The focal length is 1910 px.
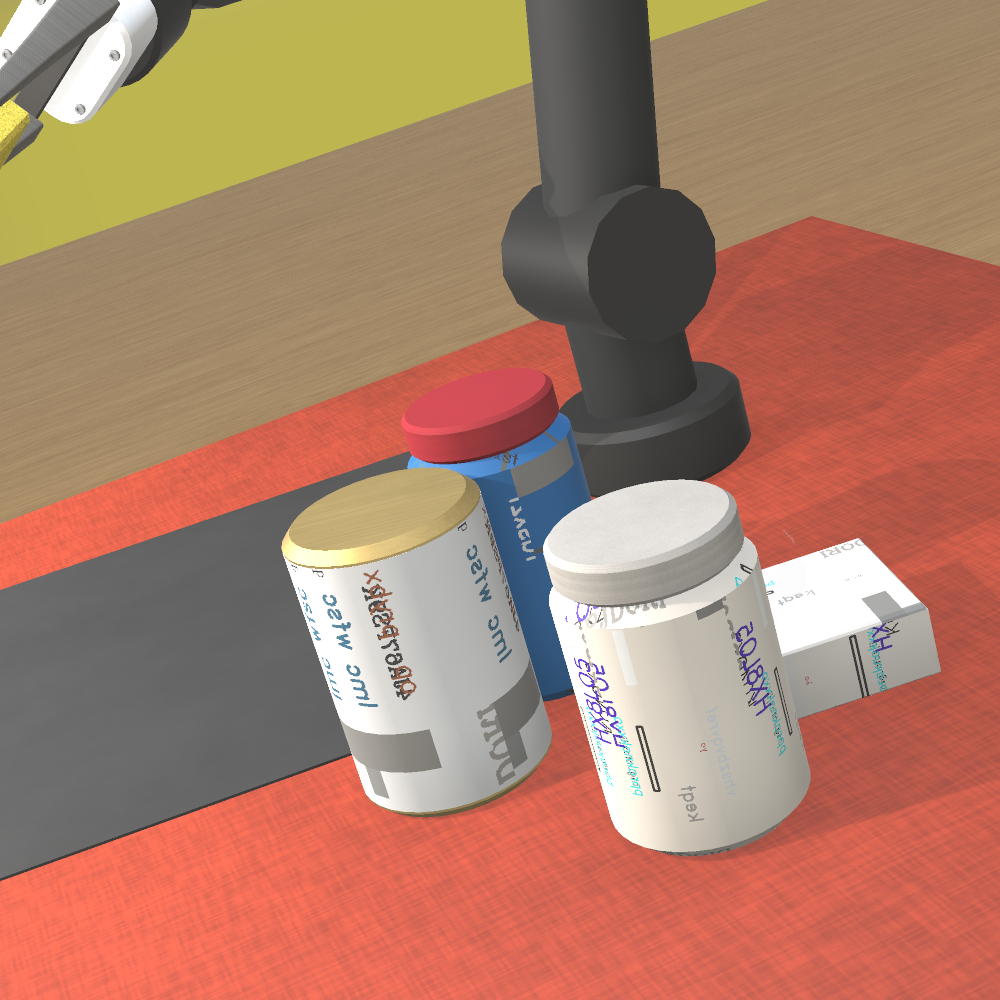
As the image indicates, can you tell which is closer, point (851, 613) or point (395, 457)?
point (851, 613)

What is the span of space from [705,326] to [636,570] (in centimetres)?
55.9

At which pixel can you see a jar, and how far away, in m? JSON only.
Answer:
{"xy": [676, 667], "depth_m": 0.593}

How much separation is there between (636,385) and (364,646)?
0.284 metres

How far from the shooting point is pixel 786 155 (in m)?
3.956

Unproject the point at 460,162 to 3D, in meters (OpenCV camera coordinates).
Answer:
(-0.099, -0.843, 4.774)

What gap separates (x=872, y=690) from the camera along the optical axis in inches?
27.12

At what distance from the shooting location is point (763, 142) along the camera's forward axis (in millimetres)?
4113

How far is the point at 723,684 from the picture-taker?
598mm

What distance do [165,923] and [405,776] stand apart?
0.325ft

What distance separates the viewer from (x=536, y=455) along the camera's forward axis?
711mm

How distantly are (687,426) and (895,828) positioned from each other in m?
0.318

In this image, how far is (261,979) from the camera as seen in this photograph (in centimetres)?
62.9

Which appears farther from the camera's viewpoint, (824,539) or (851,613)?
(824,539)

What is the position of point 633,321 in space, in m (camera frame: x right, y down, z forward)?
(0.061, -0.082, 0.876)

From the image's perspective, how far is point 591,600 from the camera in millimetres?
594

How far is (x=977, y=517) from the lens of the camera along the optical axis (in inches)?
31.43

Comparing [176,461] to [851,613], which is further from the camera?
[176,461]
